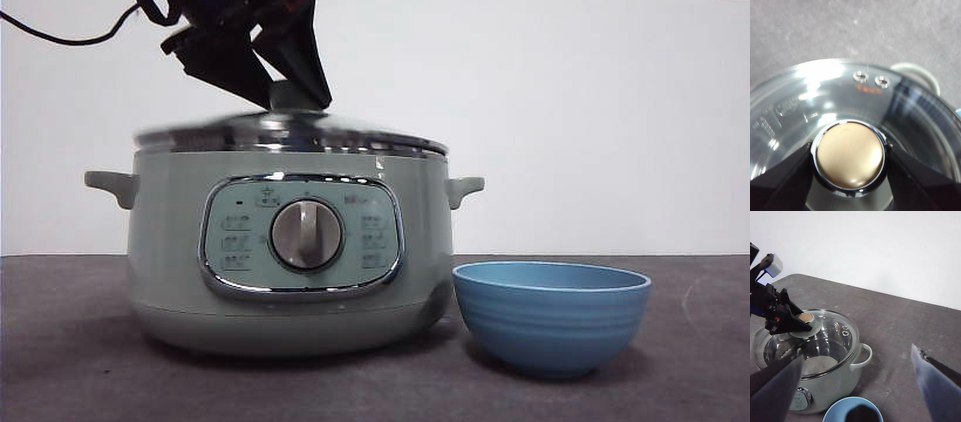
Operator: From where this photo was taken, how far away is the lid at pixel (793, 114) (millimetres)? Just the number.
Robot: 209
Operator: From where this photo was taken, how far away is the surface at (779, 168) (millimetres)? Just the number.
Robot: 91
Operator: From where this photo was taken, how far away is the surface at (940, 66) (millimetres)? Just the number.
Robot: 407
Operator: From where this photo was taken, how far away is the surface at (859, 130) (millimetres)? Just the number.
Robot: 112
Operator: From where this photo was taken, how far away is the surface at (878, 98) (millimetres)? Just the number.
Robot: 225
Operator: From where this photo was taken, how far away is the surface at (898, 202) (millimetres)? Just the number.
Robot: 102
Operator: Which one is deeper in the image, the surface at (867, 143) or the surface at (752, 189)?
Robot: surface at (867, 143)
